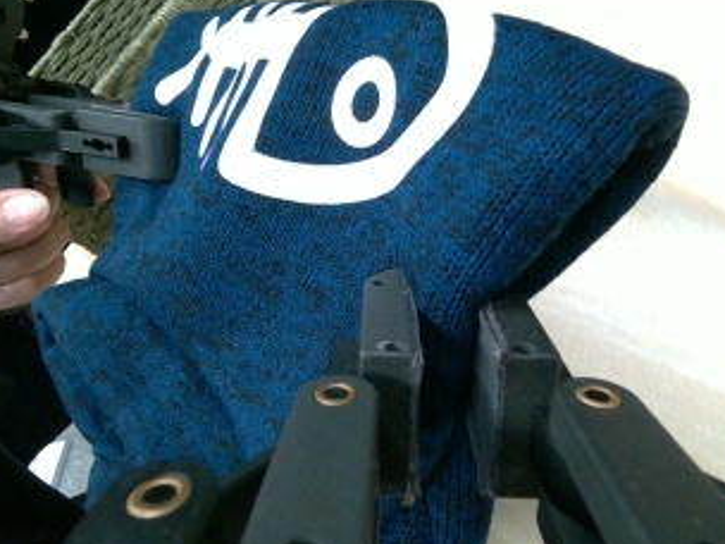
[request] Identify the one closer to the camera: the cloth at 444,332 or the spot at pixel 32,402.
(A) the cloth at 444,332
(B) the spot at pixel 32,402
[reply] A
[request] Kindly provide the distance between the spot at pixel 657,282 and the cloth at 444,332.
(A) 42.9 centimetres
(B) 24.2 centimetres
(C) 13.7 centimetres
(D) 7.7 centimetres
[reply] C
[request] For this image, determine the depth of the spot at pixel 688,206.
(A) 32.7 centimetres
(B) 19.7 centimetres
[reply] B
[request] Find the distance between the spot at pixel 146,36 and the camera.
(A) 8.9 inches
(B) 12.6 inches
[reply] B
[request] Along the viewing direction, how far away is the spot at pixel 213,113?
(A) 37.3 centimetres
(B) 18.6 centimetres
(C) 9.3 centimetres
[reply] B
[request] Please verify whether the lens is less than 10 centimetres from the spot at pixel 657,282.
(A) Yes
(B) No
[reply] B
